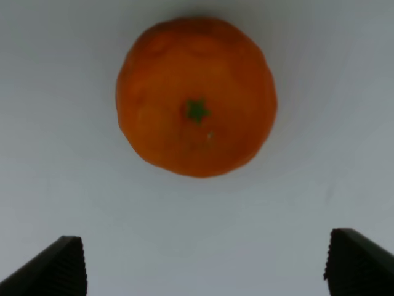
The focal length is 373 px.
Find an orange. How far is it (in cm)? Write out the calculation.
Location: (195, 97)
Edge pixels: (116, 97), (276, 97)
Span in pixels = 276 − 116 = 160 px
Physical span ≈ 7.2 cm
Distance from the camera = focal length × physical span ÷ span in pixels = 373 × 7.2 ÷ 160 = 16.8 cm
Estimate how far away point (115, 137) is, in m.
0.233
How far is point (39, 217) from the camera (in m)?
0.250
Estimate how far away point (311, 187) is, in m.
0.228
